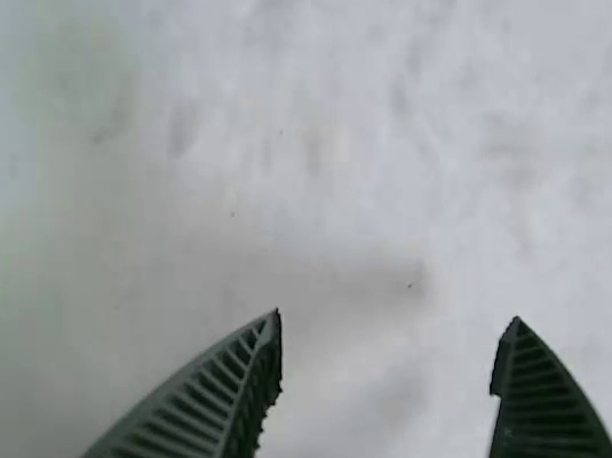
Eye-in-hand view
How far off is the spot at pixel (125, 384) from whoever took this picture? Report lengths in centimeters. Somewhere near 15.2 cm.
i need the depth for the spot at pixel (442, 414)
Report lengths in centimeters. Roughly 14.1 cm.
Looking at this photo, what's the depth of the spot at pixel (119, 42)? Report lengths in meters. Its depth is about 0.149 m.
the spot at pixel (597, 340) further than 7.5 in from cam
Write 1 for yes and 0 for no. 0
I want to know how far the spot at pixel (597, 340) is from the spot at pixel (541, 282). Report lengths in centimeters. ~2.0 cm
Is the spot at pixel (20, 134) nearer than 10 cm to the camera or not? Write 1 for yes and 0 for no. 0
